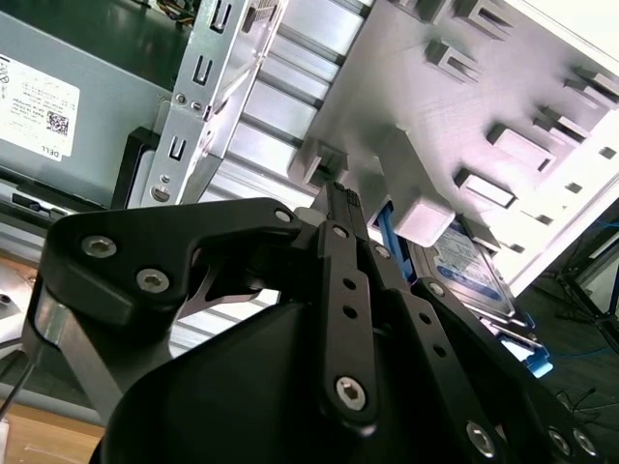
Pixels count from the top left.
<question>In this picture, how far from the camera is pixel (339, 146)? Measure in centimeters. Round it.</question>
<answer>~35 cm.</answer>
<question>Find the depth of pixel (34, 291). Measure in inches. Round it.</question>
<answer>~3 in.</answer>
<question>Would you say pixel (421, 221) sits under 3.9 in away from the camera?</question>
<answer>No.</answer>
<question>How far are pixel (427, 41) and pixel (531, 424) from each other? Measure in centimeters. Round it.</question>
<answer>~29 cm.</answer>
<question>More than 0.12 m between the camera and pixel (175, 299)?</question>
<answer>No.</answer>
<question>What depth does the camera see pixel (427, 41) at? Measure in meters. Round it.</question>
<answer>~0.30 m.</answer>
